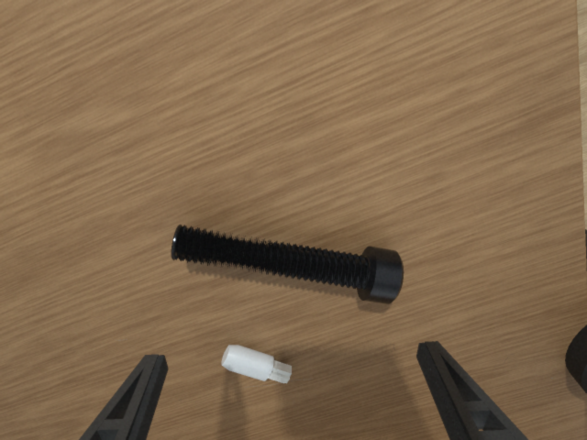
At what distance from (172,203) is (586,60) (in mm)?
983

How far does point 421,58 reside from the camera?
0.548ft

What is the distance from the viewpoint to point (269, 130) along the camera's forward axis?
0.181 m

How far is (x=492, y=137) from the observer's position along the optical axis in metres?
0.186

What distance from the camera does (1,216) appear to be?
0.201m

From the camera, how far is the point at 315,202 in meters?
0.202

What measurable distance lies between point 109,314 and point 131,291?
1.03 inches

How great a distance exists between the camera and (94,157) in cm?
18.6

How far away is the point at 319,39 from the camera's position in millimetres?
162

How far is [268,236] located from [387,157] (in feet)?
0.259

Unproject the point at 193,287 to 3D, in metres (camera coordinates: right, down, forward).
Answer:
(-0.063, 0.042, 0.229)

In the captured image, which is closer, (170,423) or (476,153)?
(476,153)

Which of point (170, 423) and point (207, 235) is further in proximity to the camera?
point (170, 423)

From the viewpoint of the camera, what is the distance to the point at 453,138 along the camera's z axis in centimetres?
18.6

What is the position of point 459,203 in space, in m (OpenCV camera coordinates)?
(0.093, -0.009, 0.204)

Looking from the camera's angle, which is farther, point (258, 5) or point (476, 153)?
point (476, 153)

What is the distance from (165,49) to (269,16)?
0.048 meters
